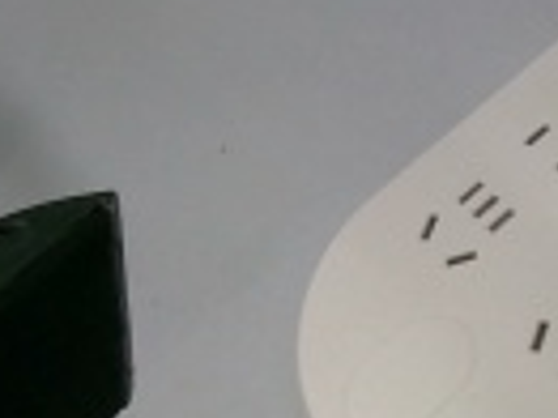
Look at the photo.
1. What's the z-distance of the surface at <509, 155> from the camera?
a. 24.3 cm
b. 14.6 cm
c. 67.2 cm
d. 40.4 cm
a
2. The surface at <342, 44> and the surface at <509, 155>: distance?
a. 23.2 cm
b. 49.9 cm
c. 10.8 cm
c
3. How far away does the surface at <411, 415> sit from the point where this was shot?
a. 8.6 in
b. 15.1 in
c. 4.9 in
a
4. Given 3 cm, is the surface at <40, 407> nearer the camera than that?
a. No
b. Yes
a
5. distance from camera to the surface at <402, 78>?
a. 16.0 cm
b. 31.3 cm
b
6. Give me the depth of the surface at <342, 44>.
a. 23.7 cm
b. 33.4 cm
b
